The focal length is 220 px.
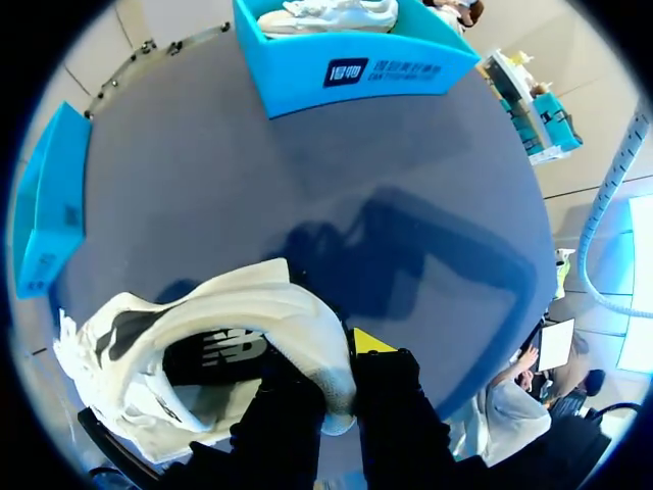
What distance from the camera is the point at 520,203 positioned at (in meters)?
0.381

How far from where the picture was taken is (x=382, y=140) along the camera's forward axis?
294mm

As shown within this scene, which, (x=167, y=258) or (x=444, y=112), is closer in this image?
(x=167, y=258)

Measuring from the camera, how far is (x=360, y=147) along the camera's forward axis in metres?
0.285

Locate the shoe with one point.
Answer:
(214, 348)

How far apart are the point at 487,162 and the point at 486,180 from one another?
0.155ft

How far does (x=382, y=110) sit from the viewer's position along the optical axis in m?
0.296

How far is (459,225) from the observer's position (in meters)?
0.322

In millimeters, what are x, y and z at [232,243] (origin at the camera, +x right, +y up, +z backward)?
(-135, 10, -243)

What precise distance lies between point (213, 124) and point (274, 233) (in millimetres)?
198

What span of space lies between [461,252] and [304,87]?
0.346 metres

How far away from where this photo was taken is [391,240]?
0.291 metres

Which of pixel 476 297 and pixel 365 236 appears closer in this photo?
pixel 365 236

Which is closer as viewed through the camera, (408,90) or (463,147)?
(408,90)

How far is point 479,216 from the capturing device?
335 mm

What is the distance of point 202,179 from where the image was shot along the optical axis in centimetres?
23.3

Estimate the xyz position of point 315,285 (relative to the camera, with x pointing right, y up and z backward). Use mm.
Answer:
(-32, -43, -265)

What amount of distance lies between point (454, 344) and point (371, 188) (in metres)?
0.299
